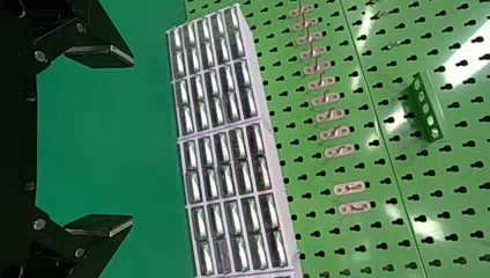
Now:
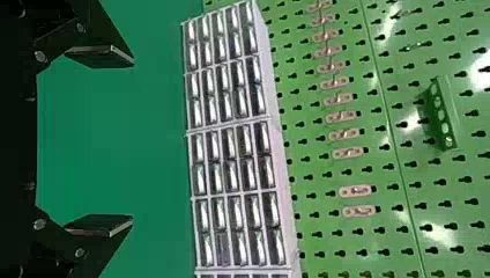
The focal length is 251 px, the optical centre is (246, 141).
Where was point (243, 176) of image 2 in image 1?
[238, 180]
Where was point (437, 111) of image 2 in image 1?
[421, 105]
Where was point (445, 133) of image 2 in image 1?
[431, 126]
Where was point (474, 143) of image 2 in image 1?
[458, 133]
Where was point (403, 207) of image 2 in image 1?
[397, 200]
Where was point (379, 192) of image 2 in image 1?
[373, 188]
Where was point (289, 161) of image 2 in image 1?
[282, 162]
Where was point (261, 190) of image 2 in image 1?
[258, 192]
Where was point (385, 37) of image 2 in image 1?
[366, 37]
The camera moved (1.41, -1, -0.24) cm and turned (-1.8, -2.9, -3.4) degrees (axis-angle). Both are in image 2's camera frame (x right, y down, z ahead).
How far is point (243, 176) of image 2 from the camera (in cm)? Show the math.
Same point in image 1: (238, 180)
Lens distortion: small
Corrected for the turn = (238, 180) rotated by (1.8, 2.9, 3.4) degrees = (249, 172)
Parallax in x = 249 - 243 = 6 px, too small to triangulate
Depth by eye: about 57.8 cm
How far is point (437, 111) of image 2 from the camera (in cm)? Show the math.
Same point in image 1: (421, 105)
Lens distortion: small
Corrected for the turn = (421, 105) rotated by (1.8, 2.9, 3.4) degrees = (444, 107)
Parallax in x = 444 - 437 = 7 px, too small to triangulate
Depth by eye: about 57.4 cm
